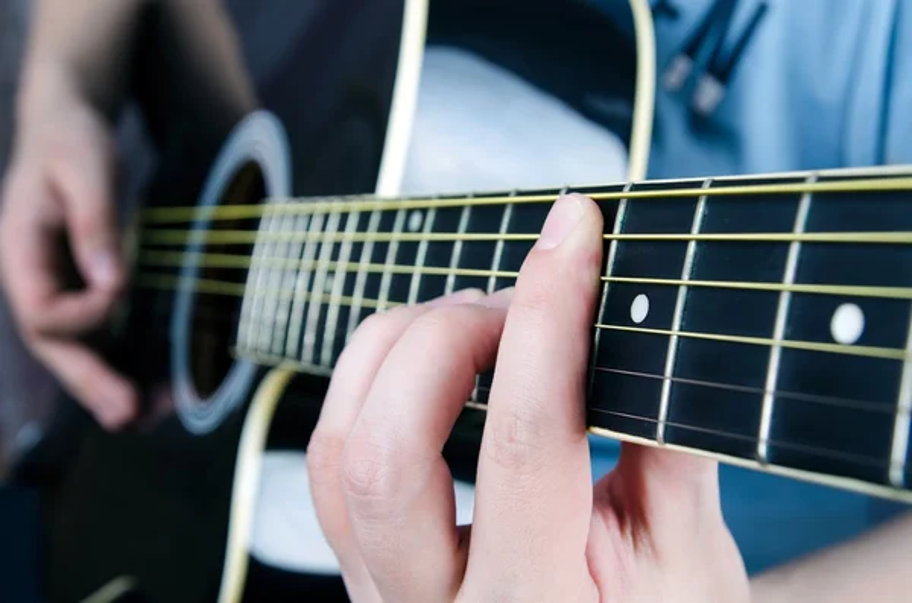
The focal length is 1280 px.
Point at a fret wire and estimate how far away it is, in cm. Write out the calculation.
Position in the image: (782, 330)
Edge pixels: (760, 460), (812, 175)
Span in pixels = sqrt((812 - 760)^2 + (460 - 175)^2) = 290 px
True span ≈ 5.2 cm
Depth = focal length * true span / span in pixels = 1280 * 5.2 / 290 = 23.0 cm
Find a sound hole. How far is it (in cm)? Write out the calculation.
Position in the image: (212, 304)
Edge pixels: (199, 395), (251, 161)
Span in pixels = sqrt((251 - 199)^2 + (395 - 161)^2) = 240 px
True span ≈ 8.2 cm
Depth = focal length * true span / span in pixels = 1280 * 8.2 / 240 = 43.7 cm
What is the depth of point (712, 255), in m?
0.242
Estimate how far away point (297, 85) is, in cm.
42.1
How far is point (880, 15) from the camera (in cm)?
33.1
